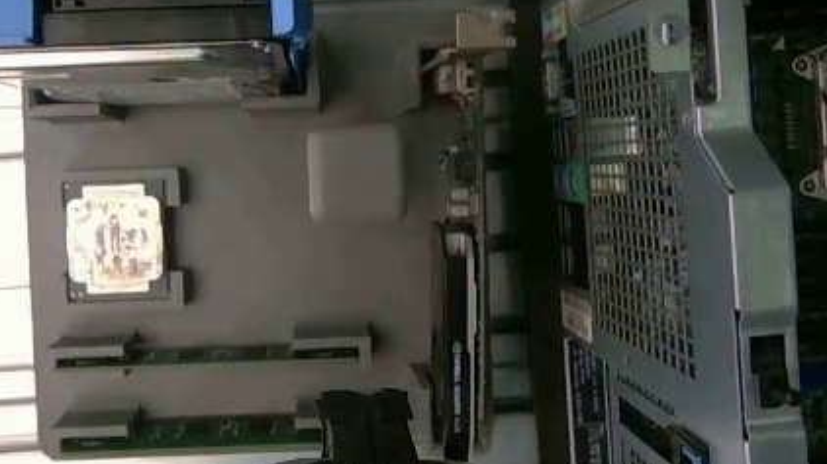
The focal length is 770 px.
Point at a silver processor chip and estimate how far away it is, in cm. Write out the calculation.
Position in the image: (114, 222)
Endpoints: (112, 184), (117, 292)
Size in the image = √((117 − 112)² + (292 − 184)²) = 108 px
True size ≈ 4.9 cm
Distance from the camera = focal length × true size ÷ size in the image = 770 × 4.9 ÷ 108 = 34.9 cm
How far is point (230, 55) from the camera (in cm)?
22.5
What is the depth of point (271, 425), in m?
0.356
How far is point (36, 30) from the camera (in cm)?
21.4
